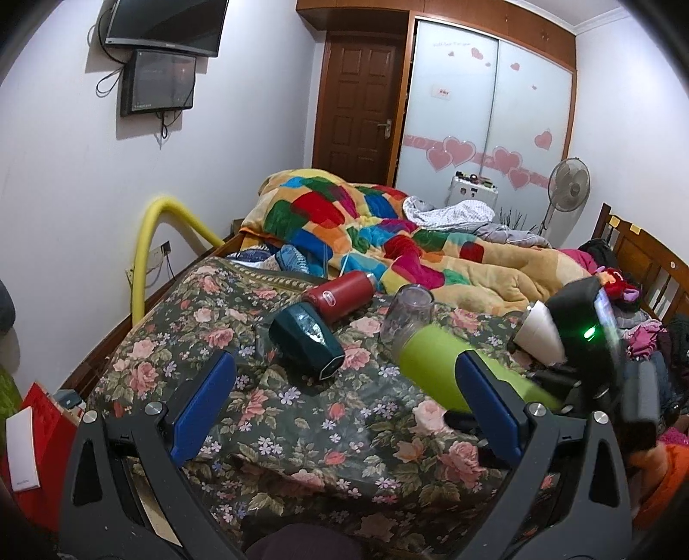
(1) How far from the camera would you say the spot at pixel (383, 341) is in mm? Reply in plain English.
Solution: It's roughly 390 mm from the lens.
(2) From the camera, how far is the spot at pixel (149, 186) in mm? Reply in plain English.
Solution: That's 944 mm.
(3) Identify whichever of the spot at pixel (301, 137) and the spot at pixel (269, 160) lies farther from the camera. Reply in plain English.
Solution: The farther one is the spot at pixel (301, 137).
